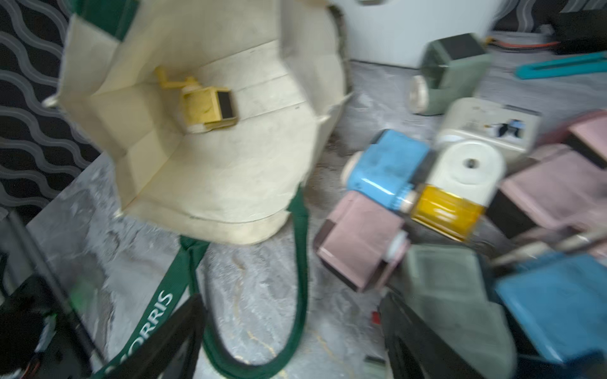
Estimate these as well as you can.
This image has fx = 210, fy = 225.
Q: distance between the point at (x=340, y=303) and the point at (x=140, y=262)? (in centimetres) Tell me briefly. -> They're about 28.4 centimeters apart.
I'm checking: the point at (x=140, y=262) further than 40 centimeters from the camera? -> no
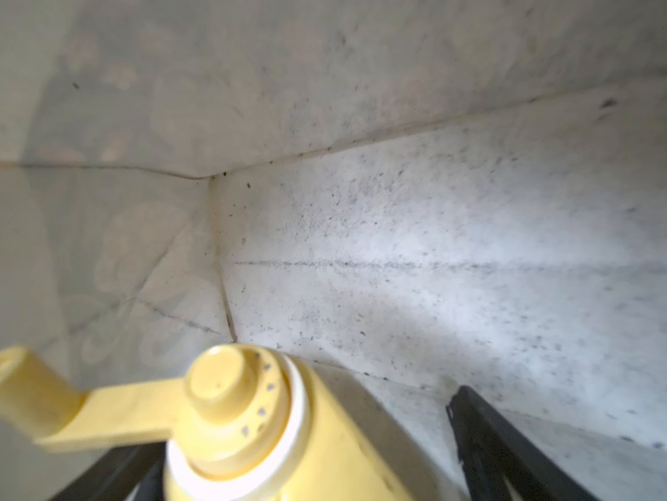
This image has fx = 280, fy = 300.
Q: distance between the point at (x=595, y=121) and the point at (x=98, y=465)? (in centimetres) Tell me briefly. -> They're about 15.3 centimeters apart.
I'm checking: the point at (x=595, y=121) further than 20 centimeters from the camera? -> no
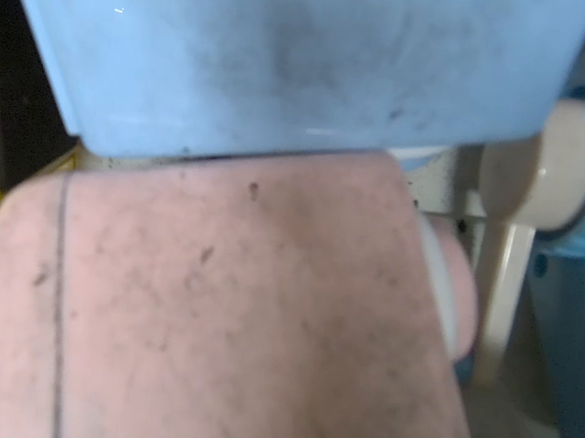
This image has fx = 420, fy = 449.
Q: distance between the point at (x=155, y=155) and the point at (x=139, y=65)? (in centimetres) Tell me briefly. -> They're about 1.2 centimeters apart.
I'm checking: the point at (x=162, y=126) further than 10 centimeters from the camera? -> no
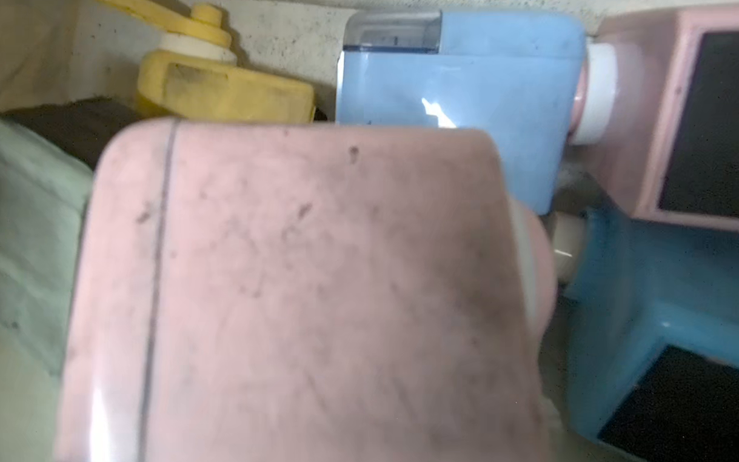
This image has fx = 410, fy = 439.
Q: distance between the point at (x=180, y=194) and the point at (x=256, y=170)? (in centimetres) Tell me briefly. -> They're about 1.2 centimeters apart.
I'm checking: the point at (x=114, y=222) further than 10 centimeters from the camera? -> no
